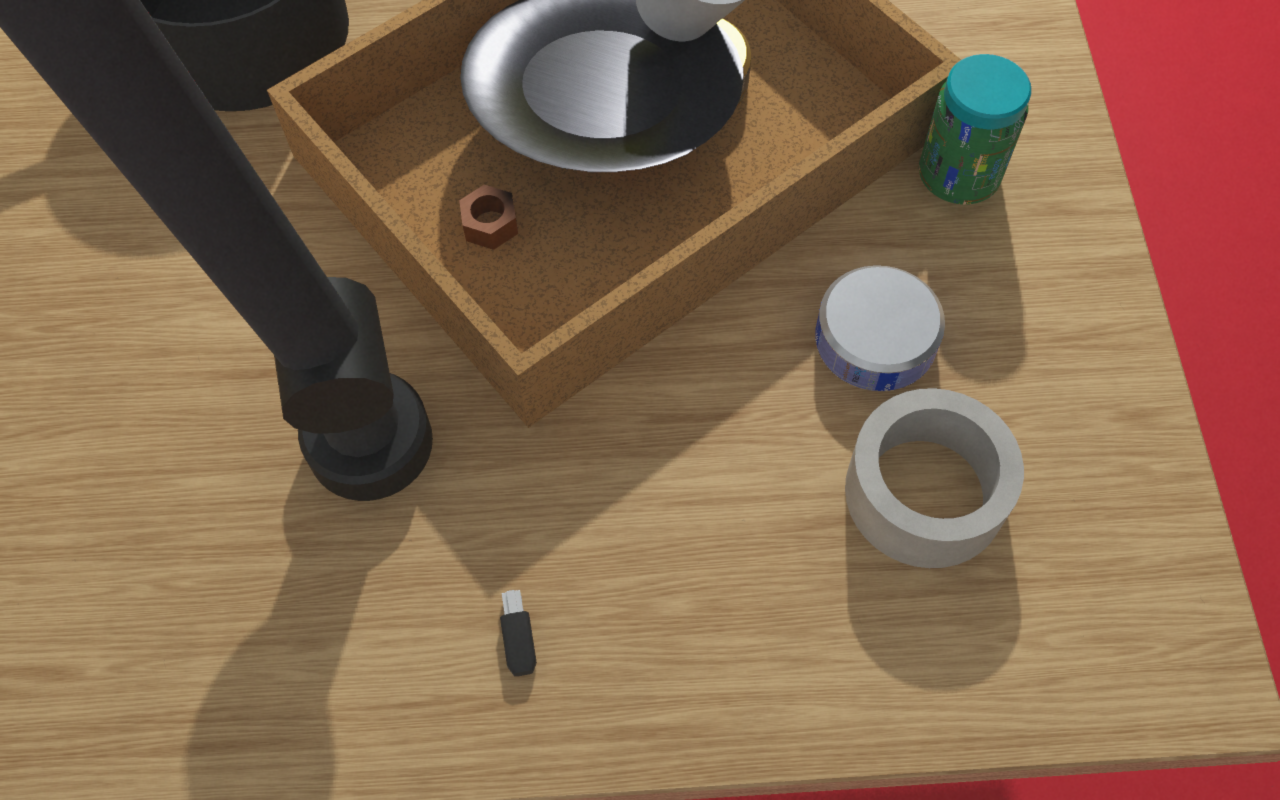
> Given 20 in, is the jar seen at (975, 128) nearer the camera than that?
A. No
B. Yes
A
> Find the distance between the nut seen at (485, 204) and the jar seen at (975, 128).
A. 24.3 in
B. 42.5 in
C. 13.9 in
C
> What distance is the plug seen at (517, 635) from the camera at?
A. 31.1 in
B. 46.5 in
A
> Give an estimate of the distance between the plug seen at (517, 635) and point (36, 26).
A. 9.6 in
B. 5.2 in
C. 17.8 in
C
